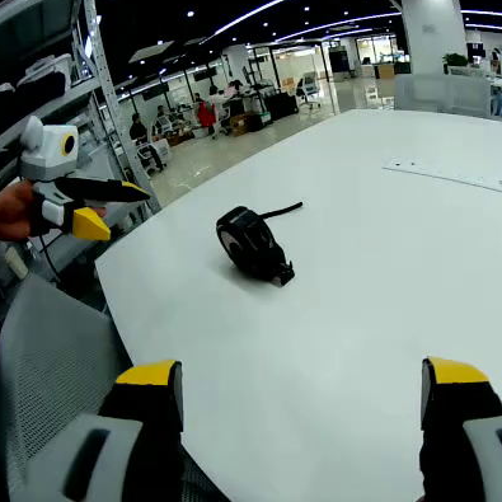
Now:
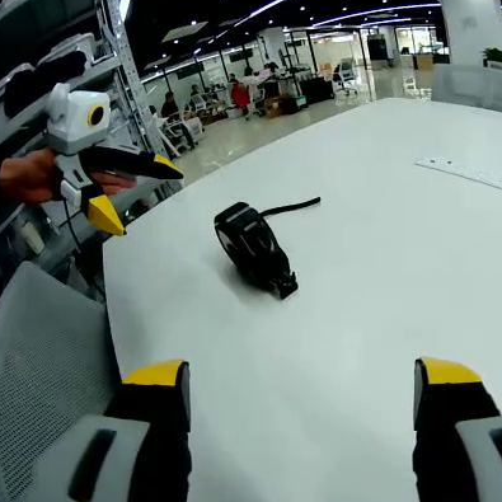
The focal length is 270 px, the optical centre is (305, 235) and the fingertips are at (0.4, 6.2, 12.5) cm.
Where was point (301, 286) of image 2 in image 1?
[297, 274]
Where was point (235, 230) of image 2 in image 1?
[239, 229]
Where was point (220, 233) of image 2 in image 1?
[223, 234]
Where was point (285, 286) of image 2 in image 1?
[284, 274]
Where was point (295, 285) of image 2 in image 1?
[292, 272]
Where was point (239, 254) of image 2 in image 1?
[242, 251]
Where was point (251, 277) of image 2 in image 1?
[252, 270]
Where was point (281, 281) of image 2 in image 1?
[280, 270]
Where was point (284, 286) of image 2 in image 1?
[283, 274]
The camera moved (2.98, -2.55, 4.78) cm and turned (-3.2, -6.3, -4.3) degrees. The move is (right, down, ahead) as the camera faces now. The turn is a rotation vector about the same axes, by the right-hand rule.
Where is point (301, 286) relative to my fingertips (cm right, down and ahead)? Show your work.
Same point in image 1: (297, 274)
Lens distortion: small
Without the rotation = (297, 274) rotated by (3.2, 6.3, 4.3) degrees = (324, 259)
Shift in y = 259 − 286 = -27 px
Pixels from centre = 259 − 235 = 24 px
Depth = (focal length × move down − pixels from centre × move ahead) / shift = (270 × (-2.55) − 24 × 4.78) / (-27) = (-688.5 − 114.72) / (-27) = -803.22 / (-27) = 29.7 cm
Right of the camera = (x − centre x) × depth / focal length = (301 − 305) × 29.7 / 270 = -0.4 cm
Down from the camera = (y − centre y) × depth / focal length = (286 − 235) × 29.7 / 270 = 5.6 cm
Offset = (right, down, depth) − fingertips = (-0.4, 5.6, 29.7) − (0.4, 6.2, 12.5) = (-0.8, -0.6, 17.2) cm
Would closing now pinch that exact spot? no
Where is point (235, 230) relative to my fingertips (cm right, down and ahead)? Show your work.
Same point in image 1: (239, 229)
Lens distortion: small
Without the rotation = (239, 229) rotated by (3.2, 6.3, 4.3) degrees = (271, 210)
Shift in x = 271 − 235 = 36 px
Pixels from centre = 271 − 305 = -34 px
Depth = (focal length × move right − pixels from centre × move ahead) / shift = (270 × 2.98 − (-34) × 4.78) / 36 = (804.6 − (-162.52)) / 36 = 967.12 / 36 = 26.9 cm
Right of the camera = (x − centre x) × depth / focal length = (235 − 305) × 26.9 / 270 = -7.0 cm
Down from the camera = (y − centre y) × depth / focal length = (230 − 235) × 26.9 / 270 = -0.5 cm
Offset = (right, down, depth) − fingertips = (-7.0, -0.5, 26.9) − (0.4, 6.2, 12.5) = (-7.4, -6.7, 14.4) cm
Would closing now pinch that exact spot? no
